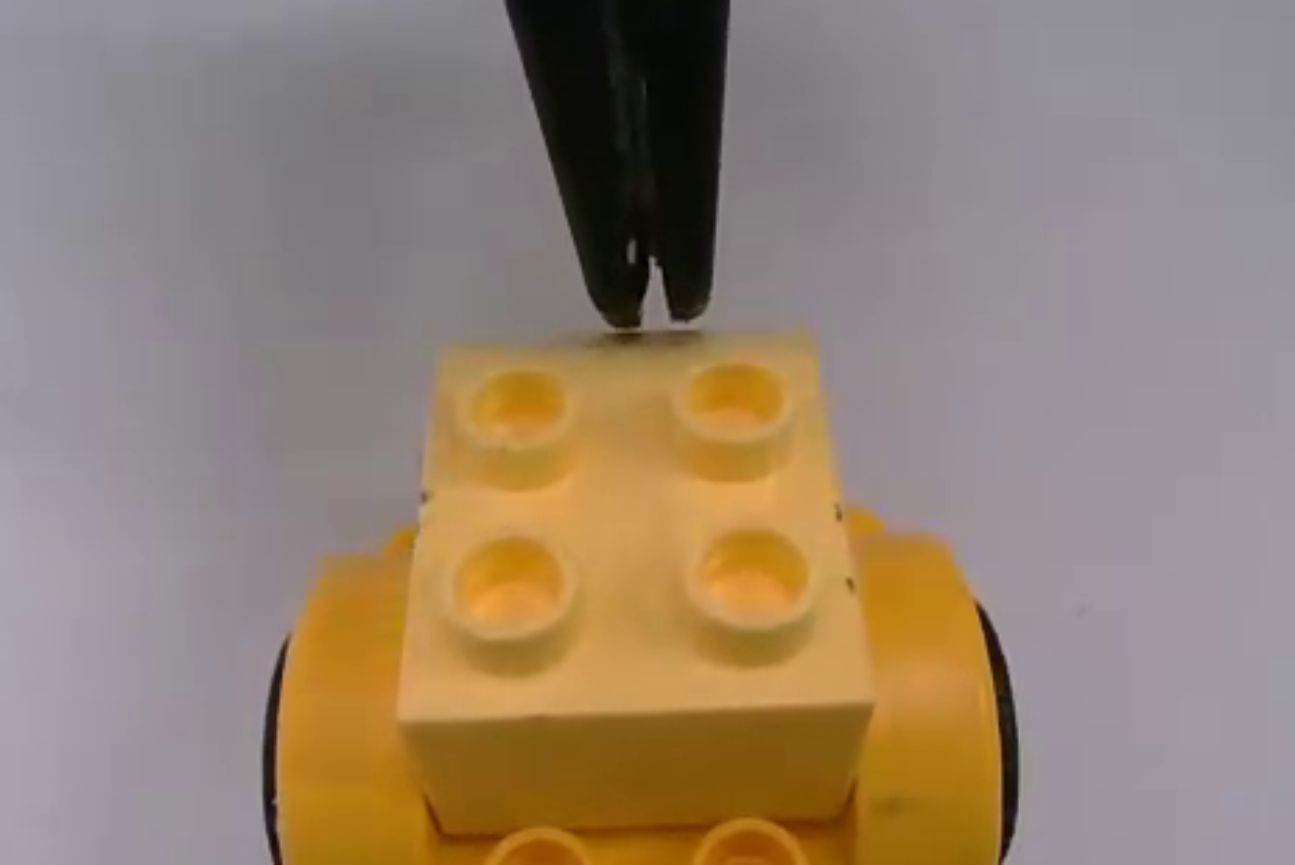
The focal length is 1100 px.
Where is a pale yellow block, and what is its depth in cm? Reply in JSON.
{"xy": [636, 552], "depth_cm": 8.2}
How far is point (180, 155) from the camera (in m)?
0.172
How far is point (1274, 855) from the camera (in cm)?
11.0
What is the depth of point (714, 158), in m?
0.086
